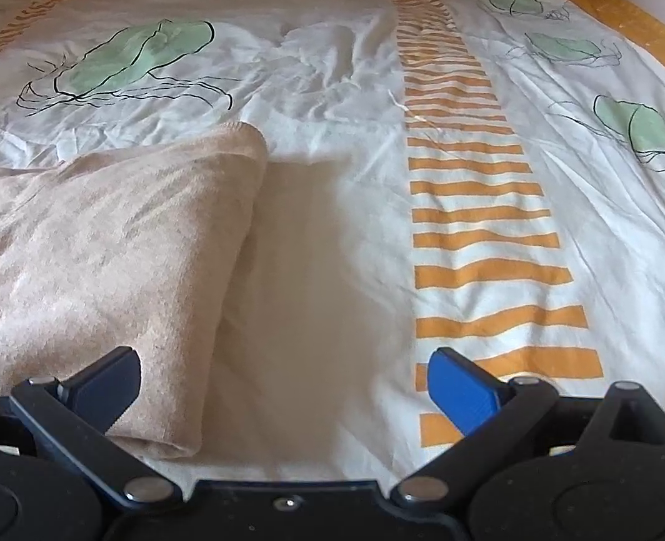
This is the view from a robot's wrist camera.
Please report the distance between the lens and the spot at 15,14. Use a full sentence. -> The z-distance from the camera to the spot at 15,14 is 798 mm.
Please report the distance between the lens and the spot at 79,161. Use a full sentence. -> The z-distance from the camera to the spot at 79,161 is 287 mm.
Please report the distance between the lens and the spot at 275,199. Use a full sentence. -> The z-distance from the camera to the spot at 275,199 is 308 mm.
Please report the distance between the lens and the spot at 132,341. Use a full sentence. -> The z-distance from the camera to the spot at 132,341 is 179 mm.
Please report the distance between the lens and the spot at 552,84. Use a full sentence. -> The z-distance from the camera to the spot at 552,84 is 466 mm.
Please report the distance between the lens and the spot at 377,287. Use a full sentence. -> The z-distance from the camera to the spot at 377,287 is 256 mm.
